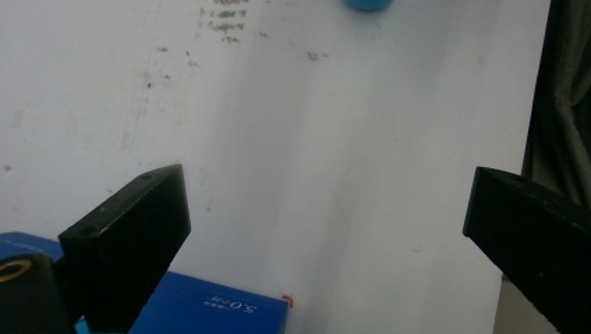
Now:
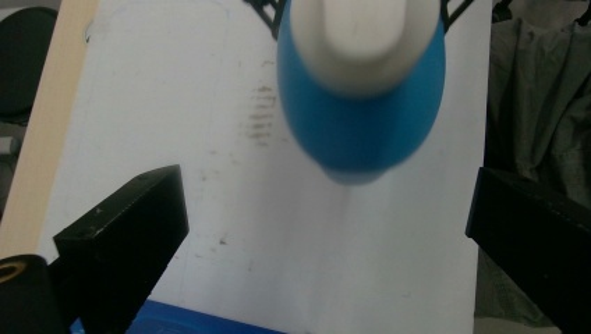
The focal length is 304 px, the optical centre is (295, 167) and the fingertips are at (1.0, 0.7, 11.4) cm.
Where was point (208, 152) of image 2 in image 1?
[156, 48]
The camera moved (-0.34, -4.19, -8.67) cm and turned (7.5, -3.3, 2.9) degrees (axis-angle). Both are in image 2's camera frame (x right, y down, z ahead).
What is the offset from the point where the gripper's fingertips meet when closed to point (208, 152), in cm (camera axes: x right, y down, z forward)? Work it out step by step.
Match in image 1: (156, 48)
Lens distortion: small
With the camera's turn undone = (156, 48) rotated by (-7.5, 3.3, -2.9) degrees = (177, 100)
Shift in y = 100 - 152 = -52 px
Pixels from centre = 100 - 167 = -67 px
Depth = (focal length * move down - pixels from centre * move ahead) / shift = (304 * (-4.19) - (-67) * (-8.67)) / (-52) = (-1273.76 - 580.89) / (-52) = -1854.65 / (-52) = 35.7 cm
Right of the camera = (x - centre x) * depth / focal length = (208 - 295) * 35.7 / 304 = -10.2 cm
Down from the camera = (y - centre y) * depth / focal length = (152 - 167) * 35.7 / 304 = -1.8 cm
Offset = (right, down, depth) - fingertips = (-10.2, -1.8, 35.7) - (1.0, 0.7, 11.4) = (-11.2, -2.5, 24.3) cm
Would the fingertips close on that exact spot? no
